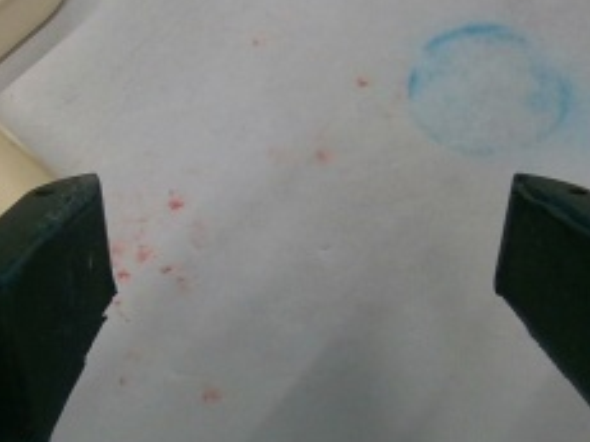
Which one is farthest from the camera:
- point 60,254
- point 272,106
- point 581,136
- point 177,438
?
point 272,106

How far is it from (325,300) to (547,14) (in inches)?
4.60

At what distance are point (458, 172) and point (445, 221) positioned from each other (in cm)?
1.6

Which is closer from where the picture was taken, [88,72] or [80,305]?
[80,305]

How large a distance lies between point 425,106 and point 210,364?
0.098 metres

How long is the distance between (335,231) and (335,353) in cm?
3.5

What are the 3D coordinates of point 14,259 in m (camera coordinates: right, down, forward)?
(-0.039, 0.005, 0.075)

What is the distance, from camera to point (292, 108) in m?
0.177

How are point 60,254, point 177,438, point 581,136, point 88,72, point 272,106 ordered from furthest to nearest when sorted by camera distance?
point 88,72, point 272,106, point 581,136, point 177,438, point 60,254

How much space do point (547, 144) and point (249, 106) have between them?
0.090 m

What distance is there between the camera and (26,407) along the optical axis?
0.075 meters

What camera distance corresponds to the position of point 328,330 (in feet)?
0.467

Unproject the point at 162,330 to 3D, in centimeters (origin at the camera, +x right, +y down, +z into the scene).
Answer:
(-3.6, 3.0, 14.9)

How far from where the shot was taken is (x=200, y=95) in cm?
18.6

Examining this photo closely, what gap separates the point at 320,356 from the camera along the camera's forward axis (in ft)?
0.458

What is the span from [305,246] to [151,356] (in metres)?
0.051

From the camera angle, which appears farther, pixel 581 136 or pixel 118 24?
pixel 118 24

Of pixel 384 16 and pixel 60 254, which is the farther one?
pixel 384 16

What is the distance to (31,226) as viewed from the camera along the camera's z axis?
0.282 feet

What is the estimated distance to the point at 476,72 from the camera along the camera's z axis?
6.81 inches

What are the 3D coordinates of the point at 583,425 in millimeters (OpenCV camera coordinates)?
(65, 46, 124)

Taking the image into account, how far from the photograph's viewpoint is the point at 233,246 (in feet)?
0.517

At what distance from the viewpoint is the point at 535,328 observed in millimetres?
97
